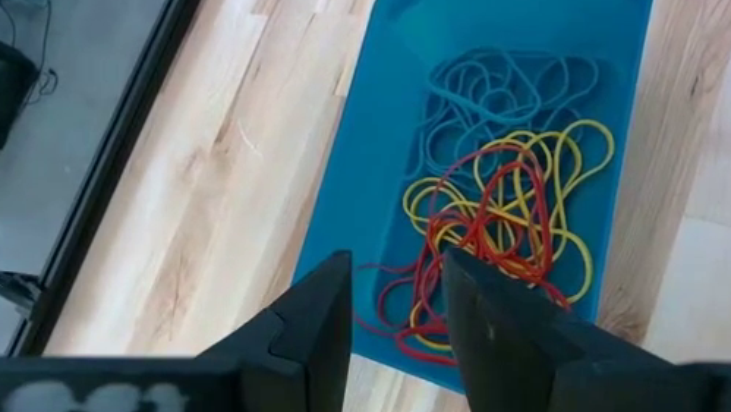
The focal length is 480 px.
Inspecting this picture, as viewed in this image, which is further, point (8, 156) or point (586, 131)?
point (8, 156)

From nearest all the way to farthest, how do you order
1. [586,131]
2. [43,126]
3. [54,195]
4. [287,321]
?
[287,321], [586,131], [54,195], [43,126]

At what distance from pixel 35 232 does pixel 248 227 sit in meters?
2.121

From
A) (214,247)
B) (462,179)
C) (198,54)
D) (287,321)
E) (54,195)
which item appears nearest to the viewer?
(287,321)

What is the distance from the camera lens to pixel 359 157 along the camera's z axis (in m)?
0.248

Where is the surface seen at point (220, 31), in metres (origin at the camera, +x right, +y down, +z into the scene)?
(-0.125, -0.151, 0.401)

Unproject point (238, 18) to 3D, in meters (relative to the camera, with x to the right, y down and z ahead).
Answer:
(-0.109, -0.160, 0.395)

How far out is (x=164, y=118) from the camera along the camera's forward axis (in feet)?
1.327

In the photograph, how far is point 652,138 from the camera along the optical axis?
230 millimetres

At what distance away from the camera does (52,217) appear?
196.1 centimetres

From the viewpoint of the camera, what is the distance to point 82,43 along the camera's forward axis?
2.230 metres

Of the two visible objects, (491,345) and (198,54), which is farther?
(198,54)

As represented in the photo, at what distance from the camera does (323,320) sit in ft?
0.234

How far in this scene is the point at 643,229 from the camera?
0.728 feet

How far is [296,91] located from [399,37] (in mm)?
108

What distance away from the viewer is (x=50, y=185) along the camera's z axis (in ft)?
6.655

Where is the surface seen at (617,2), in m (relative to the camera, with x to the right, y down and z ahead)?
(0.113, -0.092, 0.210)

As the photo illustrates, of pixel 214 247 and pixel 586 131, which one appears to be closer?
pixel 586 131

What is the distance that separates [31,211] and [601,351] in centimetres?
248.7

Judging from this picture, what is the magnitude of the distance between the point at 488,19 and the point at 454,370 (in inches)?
7.14

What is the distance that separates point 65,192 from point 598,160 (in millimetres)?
2216

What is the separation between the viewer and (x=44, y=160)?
2.105 meters

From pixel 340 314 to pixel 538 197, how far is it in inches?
6.38
